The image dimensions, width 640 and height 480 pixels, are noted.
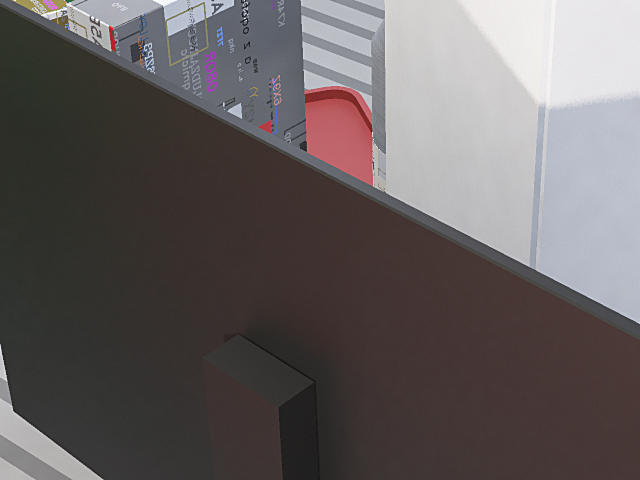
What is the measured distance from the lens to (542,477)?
69.6cm

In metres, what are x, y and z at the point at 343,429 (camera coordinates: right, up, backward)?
(0.012, -0.094, -0.795)

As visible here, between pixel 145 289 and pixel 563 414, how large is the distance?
0.955 ft

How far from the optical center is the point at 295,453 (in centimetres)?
80.5

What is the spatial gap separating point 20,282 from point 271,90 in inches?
12.18

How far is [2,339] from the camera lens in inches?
41.11

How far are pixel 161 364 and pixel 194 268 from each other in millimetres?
96

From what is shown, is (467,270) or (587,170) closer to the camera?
(467,270)

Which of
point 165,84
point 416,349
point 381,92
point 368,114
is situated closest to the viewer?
point 416,349

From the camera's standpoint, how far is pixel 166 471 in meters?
0.959

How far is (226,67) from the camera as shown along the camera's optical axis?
1.172 metres

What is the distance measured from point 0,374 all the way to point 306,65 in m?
0.514

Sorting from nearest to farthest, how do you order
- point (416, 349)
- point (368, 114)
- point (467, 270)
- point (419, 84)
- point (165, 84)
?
1. point (467, 270)
2. point (416, 349)
3. point (165, 84)
4. point (419, 84)
5. point (368, 114)

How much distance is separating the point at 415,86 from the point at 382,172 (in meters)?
0.242

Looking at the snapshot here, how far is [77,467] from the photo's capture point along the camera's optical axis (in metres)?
1.146

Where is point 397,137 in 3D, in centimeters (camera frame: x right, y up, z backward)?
(4.9, 6.5, -101.7)

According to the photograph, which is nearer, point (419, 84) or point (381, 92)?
point (419, 84)

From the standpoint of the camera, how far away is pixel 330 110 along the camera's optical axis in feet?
4.983

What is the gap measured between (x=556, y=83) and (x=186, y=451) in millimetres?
327

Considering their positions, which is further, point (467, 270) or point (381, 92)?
point (381, 92)

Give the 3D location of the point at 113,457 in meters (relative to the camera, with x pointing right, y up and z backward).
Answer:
(-0.130, -0.137, -1.004)

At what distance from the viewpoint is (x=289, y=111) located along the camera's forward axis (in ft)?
4.079

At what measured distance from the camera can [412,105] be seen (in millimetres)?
969
